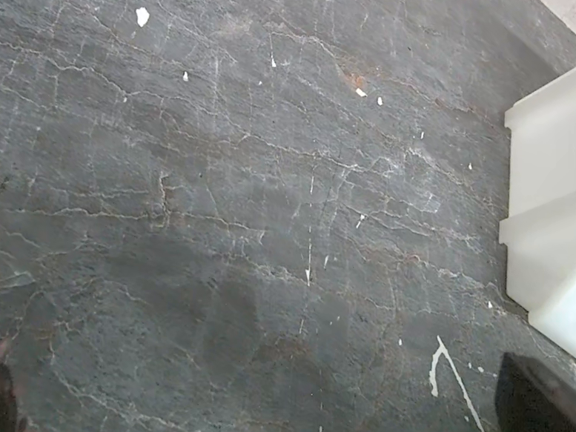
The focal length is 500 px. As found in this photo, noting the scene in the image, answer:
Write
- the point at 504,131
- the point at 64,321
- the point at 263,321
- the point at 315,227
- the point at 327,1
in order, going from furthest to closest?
the point at 504,131
the point at 327,1
the point at 315,227
the point at 263,321
the point at 64,321

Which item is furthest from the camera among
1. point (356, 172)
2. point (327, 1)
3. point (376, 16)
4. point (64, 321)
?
point (376, 16)

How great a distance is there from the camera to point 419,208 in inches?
10.94

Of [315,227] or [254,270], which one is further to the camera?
[315,227]

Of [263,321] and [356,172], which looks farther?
[356,172]

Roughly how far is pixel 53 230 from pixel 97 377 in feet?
0.16

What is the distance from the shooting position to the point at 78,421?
0.16 meters

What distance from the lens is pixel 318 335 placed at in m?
0.22

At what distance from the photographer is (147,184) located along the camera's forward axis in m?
0.20

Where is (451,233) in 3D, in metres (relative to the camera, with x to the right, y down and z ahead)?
(0.090, 0.006, 0.286)

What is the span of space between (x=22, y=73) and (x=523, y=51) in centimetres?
38.7

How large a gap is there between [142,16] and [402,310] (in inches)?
7.01

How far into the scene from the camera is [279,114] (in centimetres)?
24.6

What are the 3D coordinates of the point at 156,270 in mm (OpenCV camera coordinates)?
(-50, 17, 190)

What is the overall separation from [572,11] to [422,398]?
450 mm

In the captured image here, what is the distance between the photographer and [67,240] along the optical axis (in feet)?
0.57

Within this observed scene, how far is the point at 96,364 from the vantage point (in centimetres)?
17.1

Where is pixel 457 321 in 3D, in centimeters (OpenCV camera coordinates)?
(8.4, 4.6, 26.6)

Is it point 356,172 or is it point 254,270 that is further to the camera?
point 356,172

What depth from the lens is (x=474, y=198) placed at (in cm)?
30.6

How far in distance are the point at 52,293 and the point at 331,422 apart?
115 mm

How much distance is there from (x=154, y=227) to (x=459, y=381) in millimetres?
159

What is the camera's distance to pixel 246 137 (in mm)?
230
